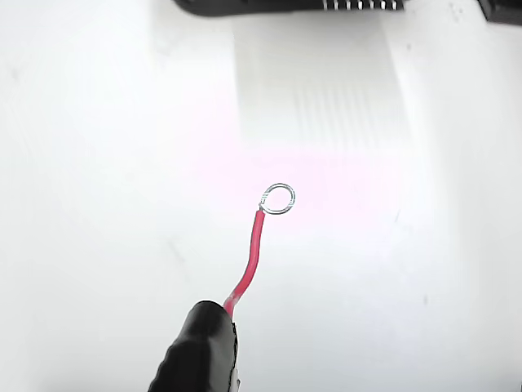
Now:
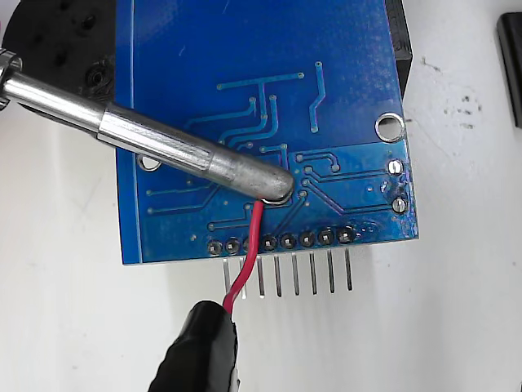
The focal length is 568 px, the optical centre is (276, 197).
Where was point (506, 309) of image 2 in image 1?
[501, 129]
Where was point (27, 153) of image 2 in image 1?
[117, 28]
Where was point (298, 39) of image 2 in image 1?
out of view
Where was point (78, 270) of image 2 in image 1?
[153, 99]
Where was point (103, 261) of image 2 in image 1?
[177, 91]
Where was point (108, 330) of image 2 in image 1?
[173, 140]
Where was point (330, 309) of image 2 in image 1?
[368, 119]
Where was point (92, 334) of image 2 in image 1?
[157, 145]
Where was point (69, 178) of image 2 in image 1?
[155, 41]
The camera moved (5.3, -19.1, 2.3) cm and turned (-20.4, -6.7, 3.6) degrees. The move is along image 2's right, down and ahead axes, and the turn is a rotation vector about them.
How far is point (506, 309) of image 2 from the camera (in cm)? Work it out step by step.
Same point in image 1: (501, 129)
Lens distortion: too large to triangulate
Estimated depth ≈ 21.8 cm
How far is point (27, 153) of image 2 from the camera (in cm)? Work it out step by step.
Same point in image 1: (117, 28)
Lens distortion: too large to triangulate
Estimated depth ≈ 26.2 cm
